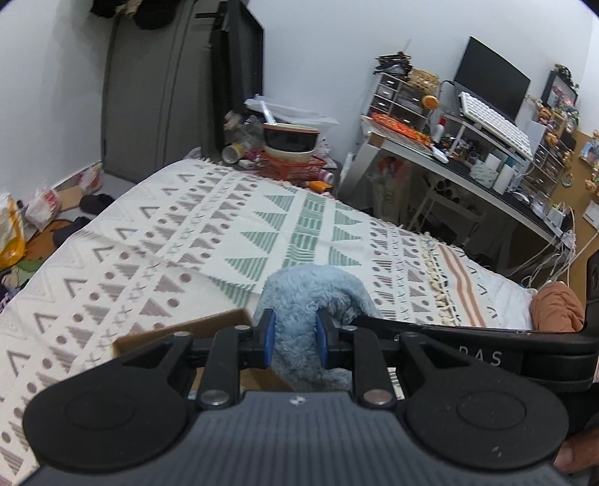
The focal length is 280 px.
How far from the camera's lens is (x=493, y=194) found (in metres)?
0.663

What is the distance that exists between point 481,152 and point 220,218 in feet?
3.380

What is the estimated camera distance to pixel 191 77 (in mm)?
1031

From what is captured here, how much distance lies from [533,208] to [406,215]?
554 millimetres

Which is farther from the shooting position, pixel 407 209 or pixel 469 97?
pixel 407 209

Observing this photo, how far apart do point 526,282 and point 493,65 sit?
87.0 centimetres

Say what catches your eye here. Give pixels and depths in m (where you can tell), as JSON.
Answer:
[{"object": "brown cardboard box", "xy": [189, 326]}, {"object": "blue-grey plush toy", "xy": [311, 295], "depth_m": 0.149}, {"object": "patterned bedspread", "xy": [224, 239], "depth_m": 0.520}, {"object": "orange-brown cushion", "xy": [558, 306]}, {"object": "cluttered desk", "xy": [467, 157], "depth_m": 0.872}]

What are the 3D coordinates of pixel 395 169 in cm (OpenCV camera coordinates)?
(37.3, -30.0, 97.7)

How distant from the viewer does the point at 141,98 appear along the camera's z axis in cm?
111.4

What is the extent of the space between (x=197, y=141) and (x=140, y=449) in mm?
1378

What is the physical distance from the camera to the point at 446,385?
0.192ft

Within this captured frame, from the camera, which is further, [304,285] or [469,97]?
[469,97]

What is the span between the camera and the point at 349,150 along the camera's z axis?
1114mm

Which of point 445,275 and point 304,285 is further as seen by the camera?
point 445,275

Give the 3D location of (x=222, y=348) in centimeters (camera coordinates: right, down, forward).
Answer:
(-2.4, 3.2, 8.5)

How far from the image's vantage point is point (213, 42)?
25.84 inches

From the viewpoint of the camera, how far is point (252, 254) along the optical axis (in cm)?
51.1

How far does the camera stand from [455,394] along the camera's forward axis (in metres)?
0.054
